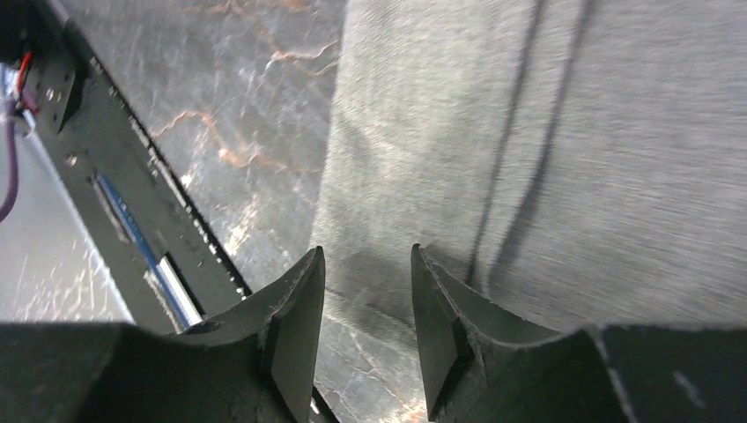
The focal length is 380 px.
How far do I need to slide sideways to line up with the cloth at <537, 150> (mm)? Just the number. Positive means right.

60

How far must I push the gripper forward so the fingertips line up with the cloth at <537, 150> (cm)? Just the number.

1.9

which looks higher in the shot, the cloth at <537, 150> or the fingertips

the cloth at <537, 150>

